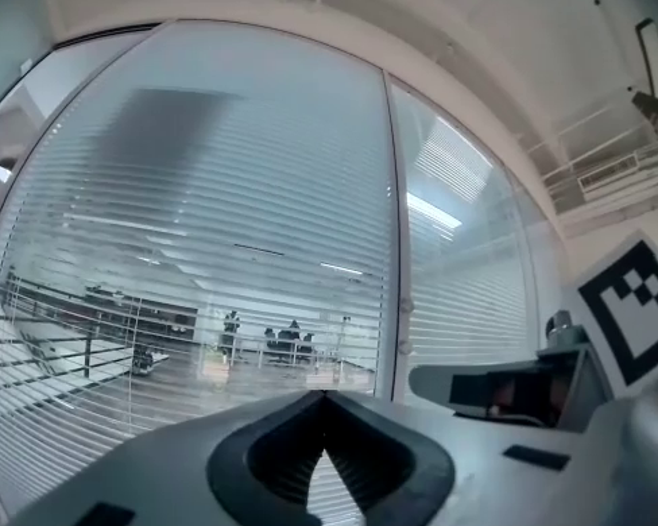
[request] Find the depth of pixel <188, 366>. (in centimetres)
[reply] around 28.6 cm
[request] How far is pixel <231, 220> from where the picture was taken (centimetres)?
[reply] around 39.3 cm
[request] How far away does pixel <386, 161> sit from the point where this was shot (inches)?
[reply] around 24.9 in
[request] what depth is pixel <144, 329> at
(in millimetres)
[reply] around 273 mm
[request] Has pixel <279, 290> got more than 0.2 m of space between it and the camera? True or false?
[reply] true
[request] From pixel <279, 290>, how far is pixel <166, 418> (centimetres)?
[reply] around 33.1 cm
